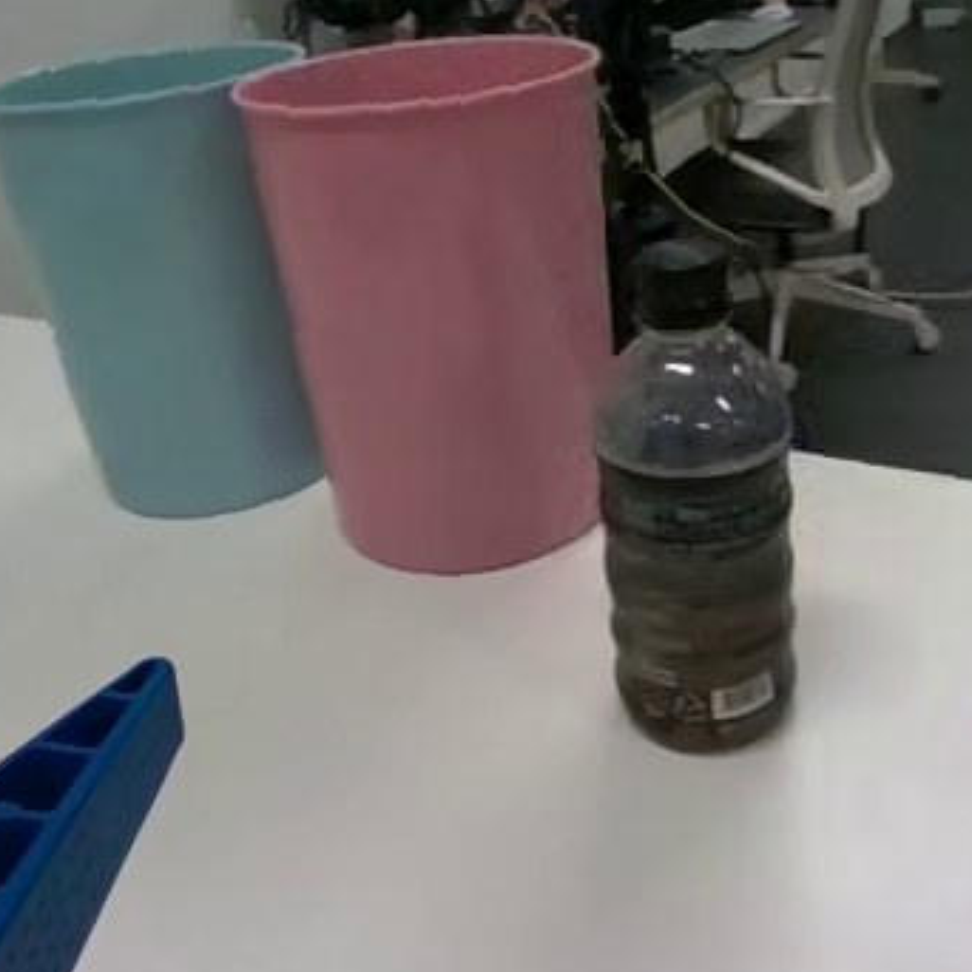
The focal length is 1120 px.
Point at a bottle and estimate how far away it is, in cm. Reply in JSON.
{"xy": [692, 504], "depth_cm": 36.1}
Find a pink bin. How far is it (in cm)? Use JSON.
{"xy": [441, 285], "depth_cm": 46.0}
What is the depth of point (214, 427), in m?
0.573
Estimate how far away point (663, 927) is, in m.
0.341
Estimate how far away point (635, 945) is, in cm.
33.6
